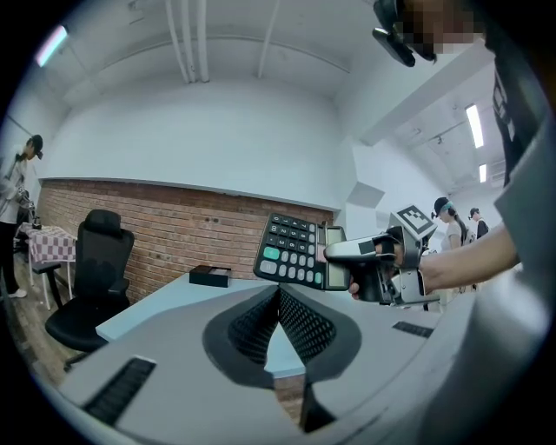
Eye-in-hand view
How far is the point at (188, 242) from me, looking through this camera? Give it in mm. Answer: 890 mm
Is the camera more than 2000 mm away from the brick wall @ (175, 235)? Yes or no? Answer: no
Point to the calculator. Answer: (295, 253)
